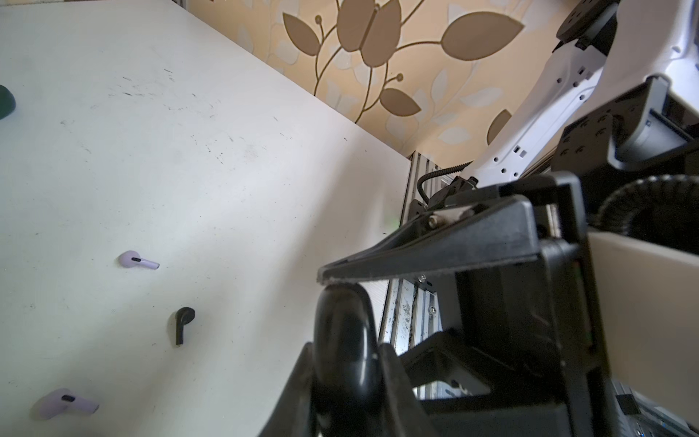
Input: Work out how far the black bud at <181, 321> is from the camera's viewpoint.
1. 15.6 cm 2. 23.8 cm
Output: 2
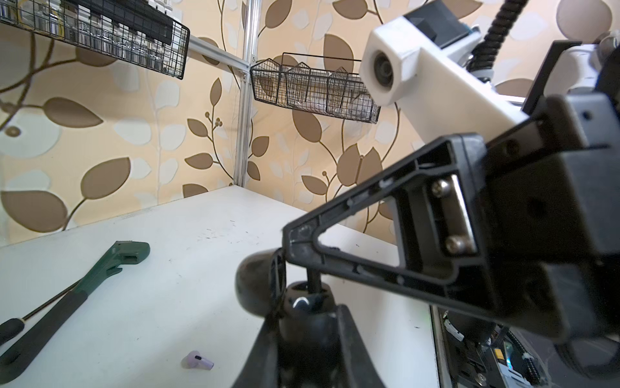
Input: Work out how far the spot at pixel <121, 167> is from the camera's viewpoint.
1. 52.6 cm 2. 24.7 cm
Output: 1
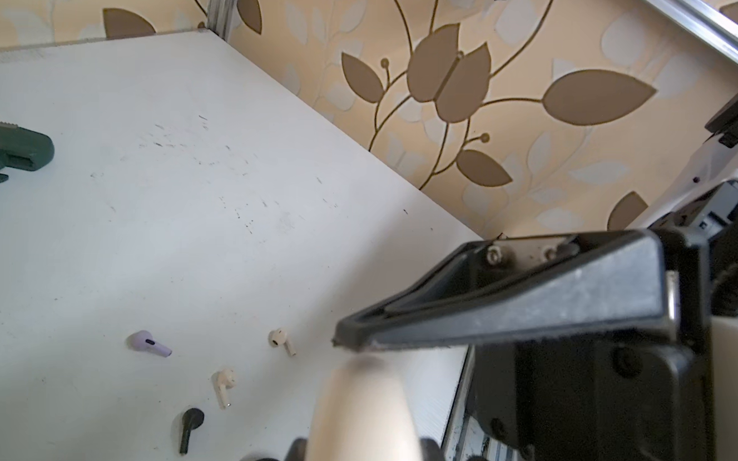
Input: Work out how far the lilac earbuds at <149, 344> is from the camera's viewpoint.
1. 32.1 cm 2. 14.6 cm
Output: 1
